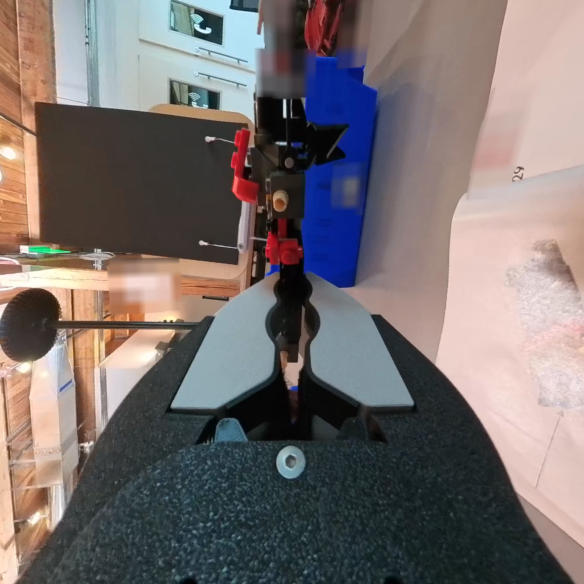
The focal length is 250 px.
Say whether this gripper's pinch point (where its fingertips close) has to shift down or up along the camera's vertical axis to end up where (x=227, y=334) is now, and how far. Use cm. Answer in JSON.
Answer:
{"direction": "down", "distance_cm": 2.4}

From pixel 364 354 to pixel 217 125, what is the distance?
1.899 feet

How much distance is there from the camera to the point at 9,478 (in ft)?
8.752

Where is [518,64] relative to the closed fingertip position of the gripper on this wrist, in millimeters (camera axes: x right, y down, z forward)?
(153, -145, 21)

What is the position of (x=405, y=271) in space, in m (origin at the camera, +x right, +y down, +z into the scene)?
(0.121, -0.022, 0.261)

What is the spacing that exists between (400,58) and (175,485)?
432 millimetres

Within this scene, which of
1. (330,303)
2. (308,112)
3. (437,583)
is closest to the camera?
(437,583)

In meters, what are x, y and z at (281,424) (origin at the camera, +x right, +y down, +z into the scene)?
(-0.004, 0.046, 0.086)

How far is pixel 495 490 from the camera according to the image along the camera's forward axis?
49 millimetres

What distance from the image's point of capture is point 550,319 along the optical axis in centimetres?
13.9

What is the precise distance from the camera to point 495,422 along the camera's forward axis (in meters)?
0.164

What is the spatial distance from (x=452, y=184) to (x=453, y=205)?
1.9 centimetres

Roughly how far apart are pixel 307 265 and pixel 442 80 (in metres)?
0.226

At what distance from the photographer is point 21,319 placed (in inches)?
49.48

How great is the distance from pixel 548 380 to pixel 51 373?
3.853 m

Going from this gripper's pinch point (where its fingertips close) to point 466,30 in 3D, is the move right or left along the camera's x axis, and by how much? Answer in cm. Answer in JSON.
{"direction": "right", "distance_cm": 14.8}

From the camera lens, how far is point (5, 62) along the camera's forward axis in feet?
9.126

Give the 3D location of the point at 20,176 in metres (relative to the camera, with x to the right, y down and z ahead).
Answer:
(-3.409, -1.451, 3.080)

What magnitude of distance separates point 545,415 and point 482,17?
29.3cm

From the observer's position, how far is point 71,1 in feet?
10.427

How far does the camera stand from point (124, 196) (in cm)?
52.3

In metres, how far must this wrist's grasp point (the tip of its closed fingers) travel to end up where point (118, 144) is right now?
0.590

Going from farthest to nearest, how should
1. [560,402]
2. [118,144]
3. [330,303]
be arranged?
[118,144]
[560,402]
[330,303]

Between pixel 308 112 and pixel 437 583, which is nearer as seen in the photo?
pixel 437 583

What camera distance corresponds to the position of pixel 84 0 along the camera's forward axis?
323.5cm

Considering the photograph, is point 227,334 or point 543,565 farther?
point 227,334

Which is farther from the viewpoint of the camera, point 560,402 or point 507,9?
point 507,9
